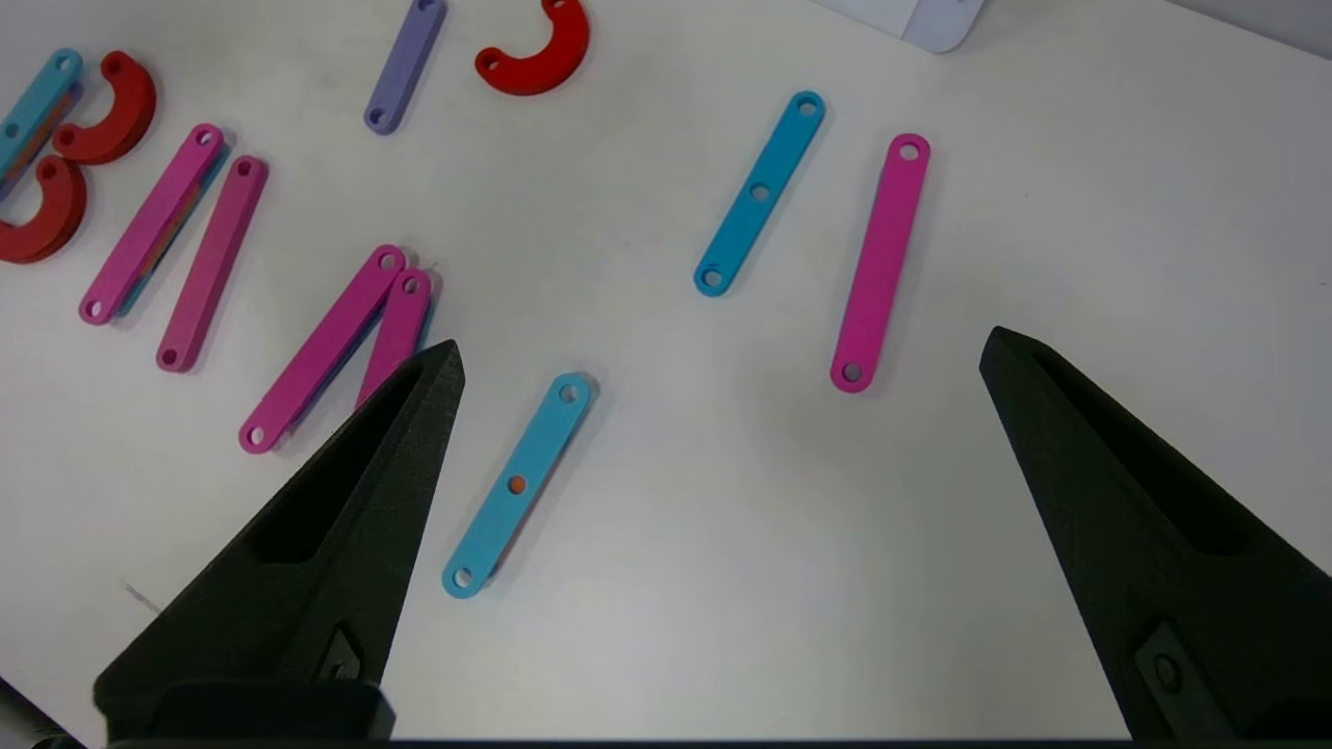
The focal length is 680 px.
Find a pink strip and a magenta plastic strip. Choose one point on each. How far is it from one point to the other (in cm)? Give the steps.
Pink strip: at (908, 152), depth ≈ 33.7 cm
Magenta plastic strip: at (169, 204), depth ≈ 37.8 cm
Gap in the image plane ≈ 40.2 cm
Depth gap = 37.8 - 33.7 = 4.1 cm
Total distance = √(gap in the image plane² + depth gap²) = √(40.2² + 4.1²) = 40.4 cm
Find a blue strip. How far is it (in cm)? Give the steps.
Pixel: (793, 136)
Opposite edges: (704, 293), (816, 94)
Size in pixels = √((816 - 704)² + (293 - 94)²) = 228 px
Real size ≈ 12.0 cm
Depth = focal length · real size / size in pixels = 680 · 12.0 / 228 = 35.8 cm
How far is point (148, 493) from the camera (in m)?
0.362
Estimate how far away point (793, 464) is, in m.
0.323
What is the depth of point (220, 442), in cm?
36.2
